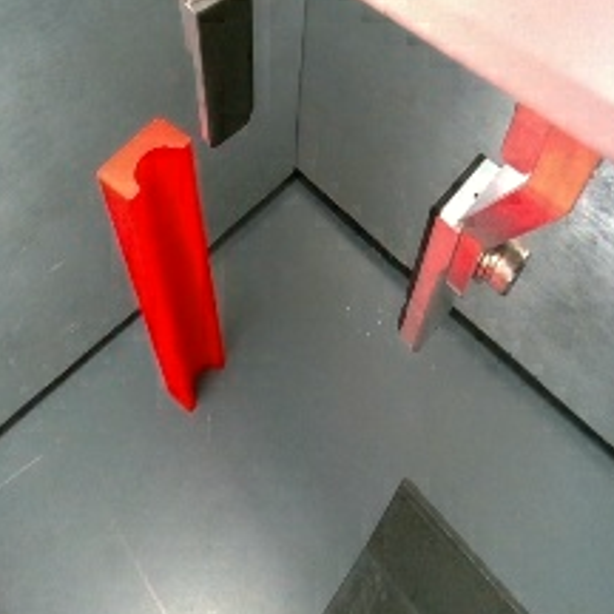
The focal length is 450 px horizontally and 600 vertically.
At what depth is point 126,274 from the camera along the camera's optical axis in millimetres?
326

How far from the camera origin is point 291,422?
30.5cm

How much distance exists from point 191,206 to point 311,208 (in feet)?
0.613

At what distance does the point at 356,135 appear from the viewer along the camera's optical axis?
14.99 inches

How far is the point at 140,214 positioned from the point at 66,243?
0.146m

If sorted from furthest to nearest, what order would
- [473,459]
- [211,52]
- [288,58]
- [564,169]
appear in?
[288,58]
[473,459]
[211,52]
[564,169]

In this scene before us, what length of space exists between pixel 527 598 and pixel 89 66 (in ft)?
1.254

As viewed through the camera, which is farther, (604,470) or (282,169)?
(282,169)

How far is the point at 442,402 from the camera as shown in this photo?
31.6 cm

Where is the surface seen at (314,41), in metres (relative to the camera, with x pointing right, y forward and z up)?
(0.006, 0.402, 0.182)

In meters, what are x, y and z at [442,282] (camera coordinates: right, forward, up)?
(0.038, 0.128, 0.005)

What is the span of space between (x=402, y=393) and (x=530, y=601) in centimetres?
11.6

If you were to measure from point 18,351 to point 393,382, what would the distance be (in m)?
0.259

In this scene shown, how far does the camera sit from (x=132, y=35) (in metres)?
0.322

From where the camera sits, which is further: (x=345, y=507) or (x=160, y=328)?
(x=345, y=507)

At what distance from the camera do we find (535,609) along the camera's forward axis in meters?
0.259

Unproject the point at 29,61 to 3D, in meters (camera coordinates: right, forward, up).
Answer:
(-0.186, 0.286, 0.124)

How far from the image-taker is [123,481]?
0.281 metres

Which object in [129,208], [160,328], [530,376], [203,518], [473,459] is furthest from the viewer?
[530,376]

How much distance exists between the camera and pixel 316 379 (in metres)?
0.320

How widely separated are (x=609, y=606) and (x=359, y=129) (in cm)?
29.7

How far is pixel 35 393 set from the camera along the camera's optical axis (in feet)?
0.966

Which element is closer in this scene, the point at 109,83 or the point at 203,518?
the point at 203,518
